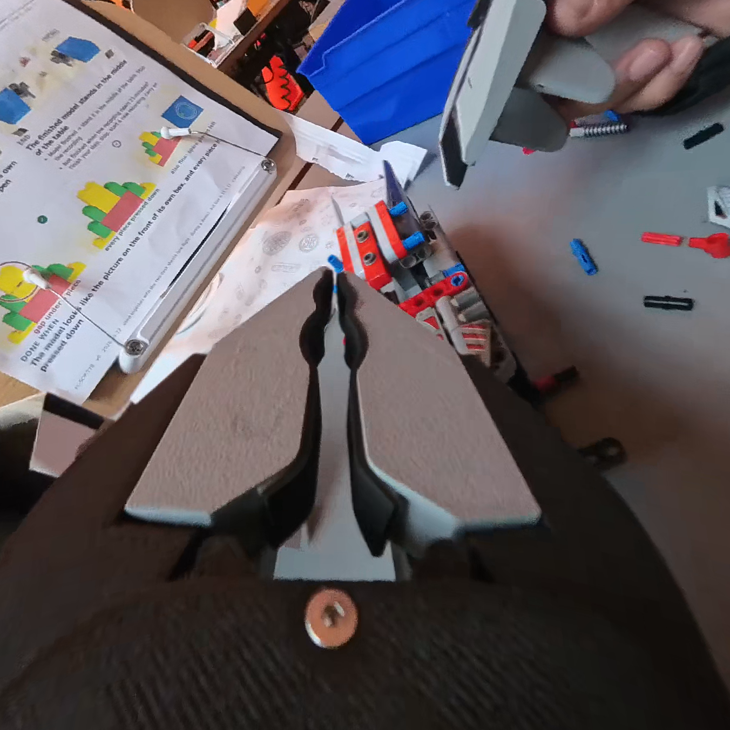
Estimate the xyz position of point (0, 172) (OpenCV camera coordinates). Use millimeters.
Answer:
(-268, -141, 287)

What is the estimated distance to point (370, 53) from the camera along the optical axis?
34.8 centimetres

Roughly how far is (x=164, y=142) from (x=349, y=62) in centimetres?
17.7

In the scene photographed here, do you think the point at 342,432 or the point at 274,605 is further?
the point at 342,432

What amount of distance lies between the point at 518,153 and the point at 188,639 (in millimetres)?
332

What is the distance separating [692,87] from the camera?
0.697ft

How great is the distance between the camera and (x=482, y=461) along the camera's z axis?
7.6 centimetres

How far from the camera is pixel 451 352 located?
0.098m

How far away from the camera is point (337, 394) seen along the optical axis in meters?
0.272

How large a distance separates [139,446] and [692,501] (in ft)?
0.554

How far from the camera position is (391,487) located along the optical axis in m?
0.072

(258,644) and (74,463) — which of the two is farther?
(74,463)

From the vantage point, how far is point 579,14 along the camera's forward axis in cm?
16.1

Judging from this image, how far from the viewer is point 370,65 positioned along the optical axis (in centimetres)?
35.9

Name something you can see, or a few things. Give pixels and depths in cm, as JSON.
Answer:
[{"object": "grey worktop", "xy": [716, 385], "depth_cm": 16.8}]

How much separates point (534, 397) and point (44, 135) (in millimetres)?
389

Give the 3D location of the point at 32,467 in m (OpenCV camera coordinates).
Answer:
(-0.105, 0.032, 0.135)

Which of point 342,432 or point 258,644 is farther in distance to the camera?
point 342,432
